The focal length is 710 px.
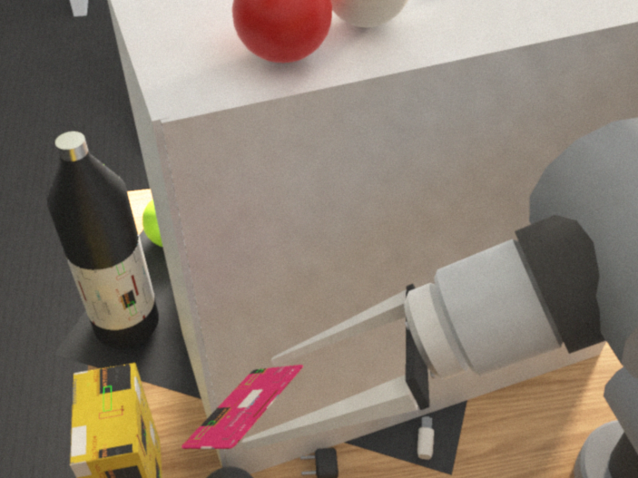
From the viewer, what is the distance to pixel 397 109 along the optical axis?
1.690ft

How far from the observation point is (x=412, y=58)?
0.505 metres

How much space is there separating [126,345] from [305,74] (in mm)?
569

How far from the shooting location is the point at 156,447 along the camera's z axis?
80.5 cm

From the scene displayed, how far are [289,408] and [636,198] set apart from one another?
1.515 ft

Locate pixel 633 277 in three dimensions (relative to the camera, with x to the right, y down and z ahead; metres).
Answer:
(0.163, 0.020, 0.372)

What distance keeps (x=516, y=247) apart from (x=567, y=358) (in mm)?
540

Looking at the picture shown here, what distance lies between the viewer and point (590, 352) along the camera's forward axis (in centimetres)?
92.0

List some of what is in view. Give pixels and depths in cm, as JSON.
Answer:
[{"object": "plug", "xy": [426, 439], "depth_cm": 83.6}, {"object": "card", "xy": [241, 408], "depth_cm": 49.1}, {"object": "box", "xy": [114, 437], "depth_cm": 67.2}, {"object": "bottle", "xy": [102, 245], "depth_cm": 80.4}]

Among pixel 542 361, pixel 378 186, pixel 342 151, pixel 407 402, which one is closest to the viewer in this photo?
pixel 407 402

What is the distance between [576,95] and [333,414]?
0.333 metres

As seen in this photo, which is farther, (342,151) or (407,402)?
(342,151)

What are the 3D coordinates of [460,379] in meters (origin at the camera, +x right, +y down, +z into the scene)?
(0.167, 0.165, 0.844)

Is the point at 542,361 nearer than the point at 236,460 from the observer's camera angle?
No

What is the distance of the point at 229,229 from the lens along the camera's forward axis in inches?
21.20

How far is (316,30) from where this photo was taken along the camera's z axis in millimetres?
469

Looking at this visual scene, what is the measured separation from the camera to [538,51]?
525 millimetres

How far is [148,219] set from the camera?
3.352 ft
